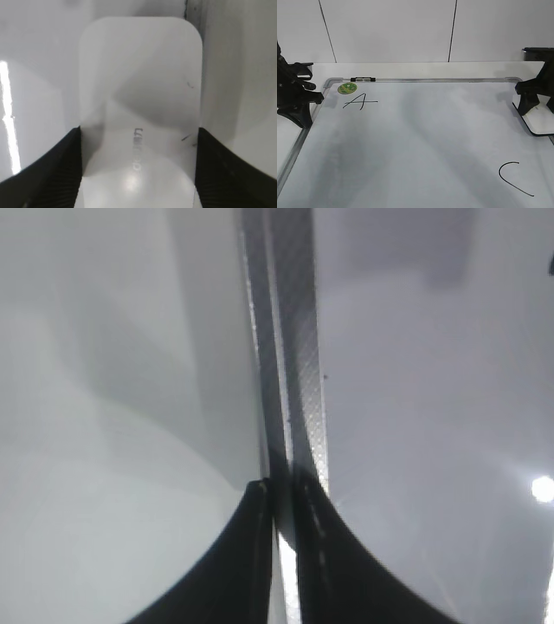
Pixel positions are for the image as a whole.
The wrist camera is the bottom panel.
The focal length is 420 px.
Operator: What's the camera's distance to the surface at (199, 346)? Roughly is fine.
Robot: ~12 centimeters
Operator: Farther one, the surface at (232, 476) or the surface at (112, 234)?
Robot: the surface at (232, 476)
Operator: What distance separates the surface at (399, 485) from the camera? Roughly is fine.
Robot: ~13 centimeters
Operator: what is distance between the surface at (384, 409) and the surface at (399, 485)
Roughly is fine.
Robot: ~3 centimeters
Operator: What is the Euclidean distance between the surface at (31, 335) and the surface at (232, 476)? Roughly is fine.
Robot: ~7 centimeters
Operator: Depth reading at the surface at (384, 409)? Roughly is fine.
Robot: ~12 centimeters
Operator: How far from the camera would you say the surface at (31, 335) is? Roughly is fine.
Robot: ~12 centimeters
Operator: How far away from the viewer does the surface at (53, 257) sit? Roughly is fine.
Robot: ~11 centimeters
